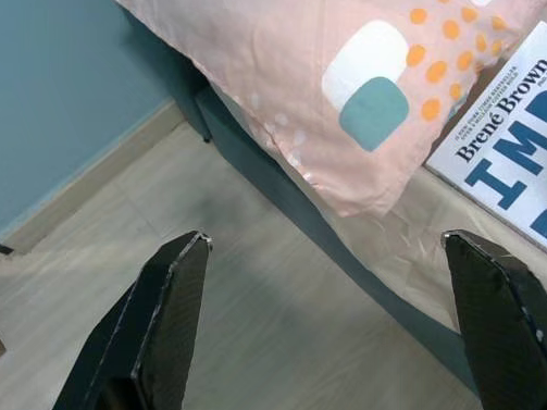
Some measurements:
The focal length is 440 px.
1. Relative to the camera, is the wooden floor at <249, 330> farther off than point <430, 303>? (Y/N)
Y
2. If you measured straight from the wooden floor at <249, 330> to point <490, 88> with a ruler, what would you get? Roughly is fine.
59 centimeters
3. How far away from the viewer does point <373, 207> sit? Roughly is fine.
34 centimeters
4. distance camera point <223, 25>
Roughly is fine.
37 centimeters
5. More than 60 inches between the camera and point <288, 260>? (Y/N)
N
